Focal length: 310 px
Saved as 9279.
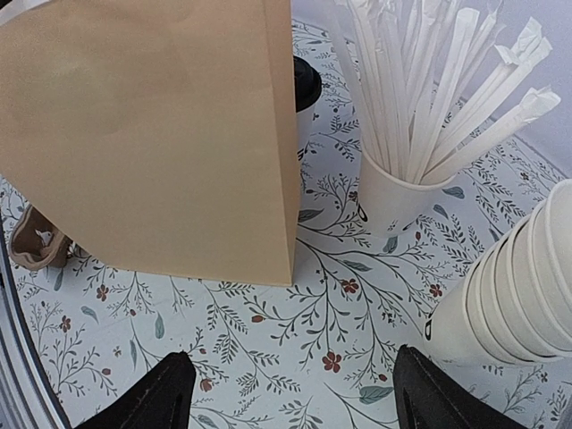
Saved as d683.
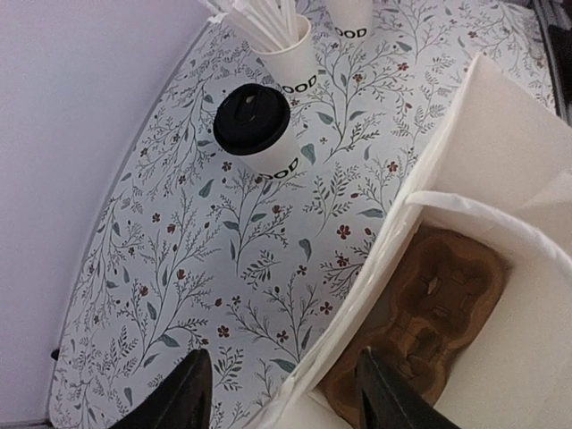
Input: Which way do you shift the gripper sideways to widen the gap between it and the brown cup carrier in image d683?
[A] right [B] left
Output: [B]
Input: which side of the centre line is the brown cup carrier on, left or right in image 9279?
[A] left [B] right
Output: [A]
